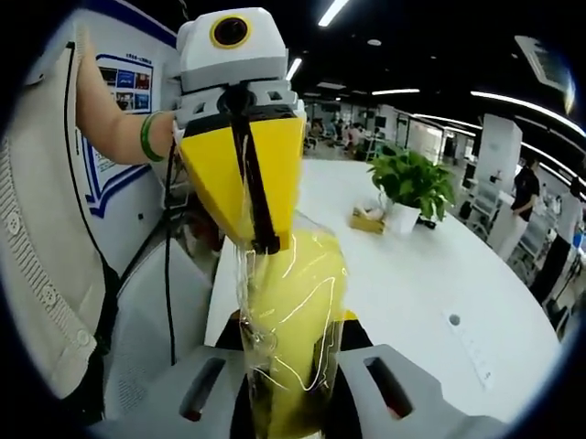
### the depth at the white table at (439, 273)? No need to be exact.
approximately 48 cm

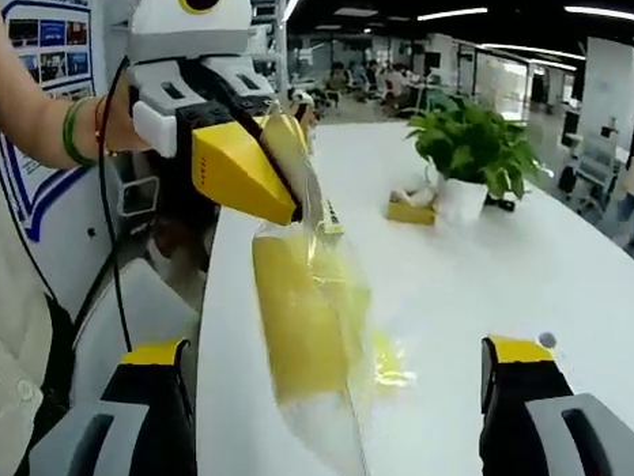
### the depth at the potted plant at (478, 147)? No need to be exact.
approximately 58 cm

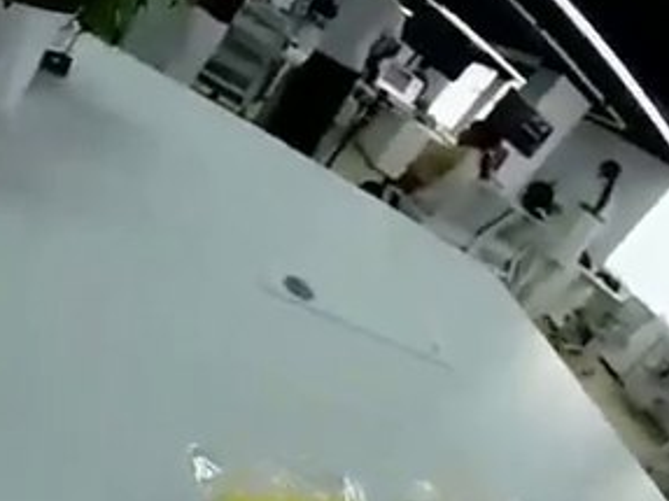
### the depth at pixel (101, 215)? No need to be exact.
approximately 44 cm

